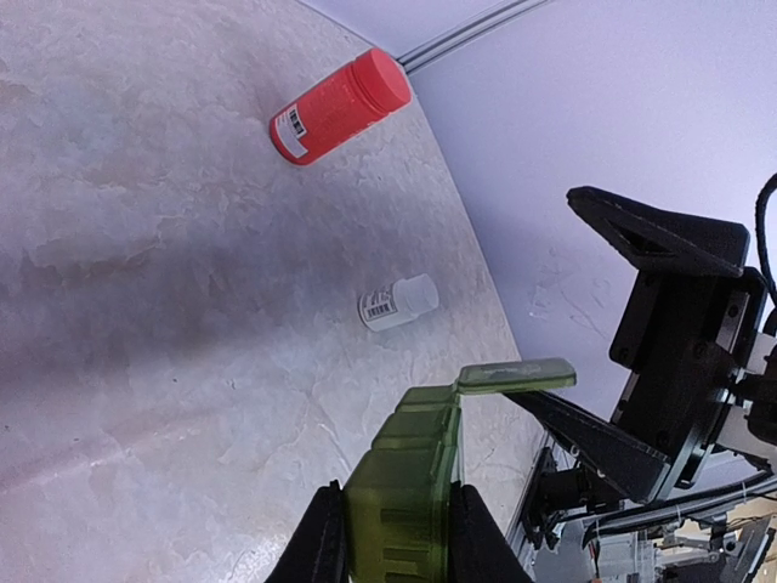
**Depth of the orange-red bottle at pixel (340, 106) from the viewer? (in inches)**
11.5 in

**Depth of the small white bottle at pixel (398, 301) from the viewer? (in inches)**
13.1 in

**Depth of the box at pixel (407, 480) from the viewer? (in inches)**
3.2 in

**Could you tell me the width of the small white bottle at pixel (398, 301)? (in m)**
0.033 m

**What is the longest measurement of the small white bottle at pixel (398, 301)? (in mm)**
64 mm

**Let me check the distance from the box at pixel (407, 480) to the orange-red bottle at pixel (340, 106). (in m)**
0.277 m

